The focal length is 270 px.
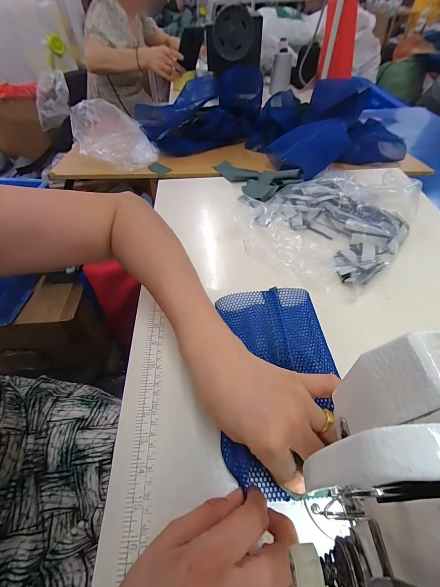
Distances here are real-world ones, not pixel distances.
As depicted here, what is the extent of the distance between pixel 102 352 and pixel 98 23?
1.126 m

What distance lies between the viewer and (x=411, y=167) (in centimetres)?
63.9

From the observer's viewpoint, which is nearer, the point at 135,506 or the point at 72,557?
the point at 135,506

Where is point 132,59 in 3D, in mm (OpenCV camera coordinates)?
(-291, -773, 895)

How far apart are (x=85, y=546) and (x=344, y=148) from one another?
28.84 inches

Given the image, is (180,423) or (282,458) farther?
(180,423)

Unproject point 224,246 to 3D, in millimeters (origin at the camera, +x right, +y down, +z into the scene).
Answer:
(8, -77, 444)

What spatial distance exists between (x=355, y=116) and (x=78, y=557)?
38.18 inches

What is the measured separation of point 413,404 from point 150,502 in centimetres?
24.4

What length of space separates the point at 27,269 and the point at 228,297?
0.219 metres

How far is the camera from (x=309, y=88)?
902 mm

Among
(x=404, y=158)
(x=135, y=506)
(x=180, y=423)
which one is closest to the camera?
(x=135, y=506)

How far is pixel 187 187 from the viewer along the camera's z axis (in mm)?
577

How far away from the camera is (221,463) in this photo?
0.845 ft

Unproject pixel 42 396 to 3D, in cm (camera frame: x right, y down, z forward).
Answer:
(-27.6, 16.1, 42.1)

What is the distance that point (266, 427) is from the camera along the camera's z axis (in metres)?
0.195

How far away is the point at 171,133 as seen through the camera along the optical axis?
68.1 cm

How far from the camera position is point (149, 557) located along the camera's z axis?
18.9cm

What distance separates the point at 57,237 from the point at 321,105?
25.76 inches

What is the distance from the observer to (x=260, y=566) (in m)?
0.174

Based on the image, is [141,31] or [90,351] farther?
[141,31]

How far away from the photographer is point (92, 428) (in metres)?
0.377

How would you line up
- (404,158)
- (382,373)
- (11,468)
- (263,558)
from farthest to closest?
(404,158) → (11,468) → (263,558) → (382,373)
